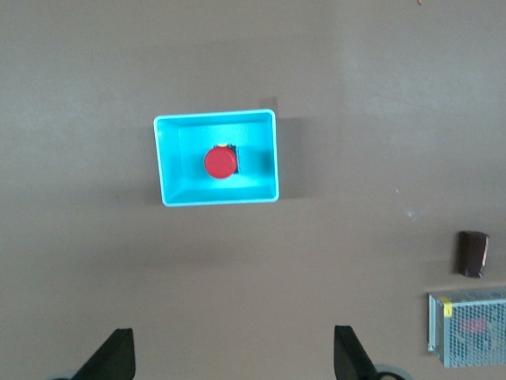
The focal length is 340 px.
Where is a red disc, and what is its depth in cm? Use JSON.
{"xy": [221, 162], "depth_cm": 39.4}
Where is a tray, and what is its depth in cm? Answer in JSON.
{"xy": [172, 169], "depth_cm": 44.4}
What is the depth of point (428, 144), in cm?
45.7
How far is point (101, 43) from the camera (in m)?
0.450
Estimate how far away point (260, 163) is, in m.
0.471
